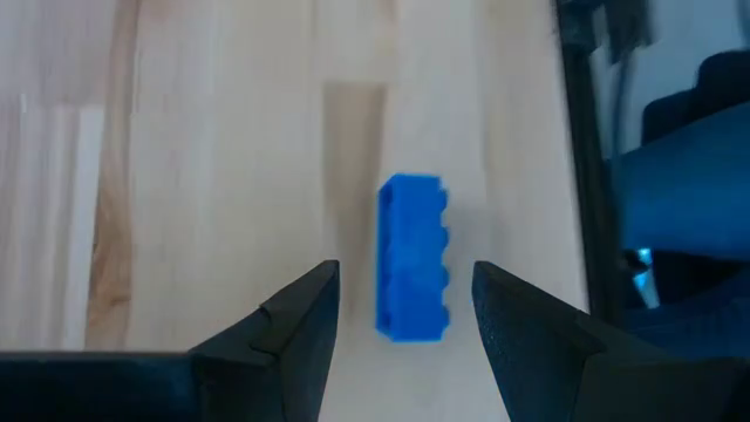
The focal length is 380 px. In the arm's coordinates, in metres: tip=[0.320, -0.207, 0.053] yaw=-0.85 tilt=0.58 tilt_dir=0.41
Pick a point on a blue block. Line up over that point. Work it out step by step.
Blue block: pixel (411, 258)
Going straight down, the gripper lands at: (384, 283)
Offset right in the picture ≈ 0.011 m
Offset up in the picture ≈ 0.009 m
Picture right, in the arm's axes = (cos(yaw), sin(yaw)) = (cos(-0.85), sin(-0.85)) = (0.660, -0.751)
Picture up, in the arm's axes = (-sin(yaw), cos(yaw)) = (0.751, 0.660)
Move = offset right × picture right + offset up × picture up = 0.011 × (0.660, -0.751) + 0.009 × (0.751, 0.660) = (0.014, -0.002) m
Goal = tip + move = (0.320, -0.207) + (0.014, -0.002) = (0.334, -0.209) m
Length of the move = √(0.014² + (-0.002)²) = 0.014 m
Lined up before the move (within 0.02 m)? 0.014 < 0.02, so yes
